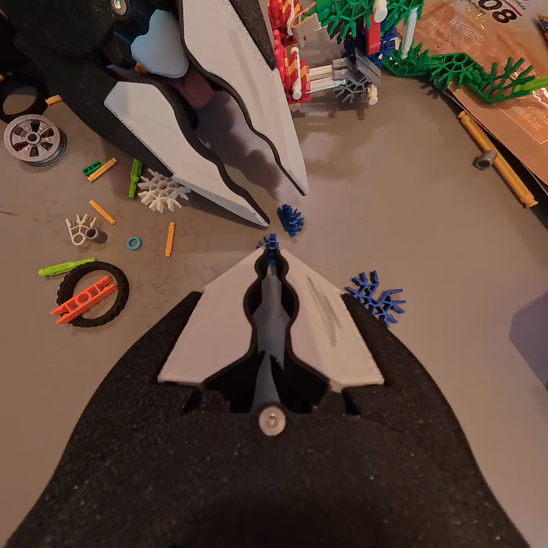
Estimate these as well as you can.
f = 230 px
Find the distance between the spot at pixel 211,239 and the camera.
=> 16.7 cm
How far would I have to move to get from the spot at pixel 200,134 to the spot at pixel 309,89 in a straight line?
=> 9.0 cm
What's the z-distance of the spot at pixel 18,363 from the camera?
=> 15.2 cm
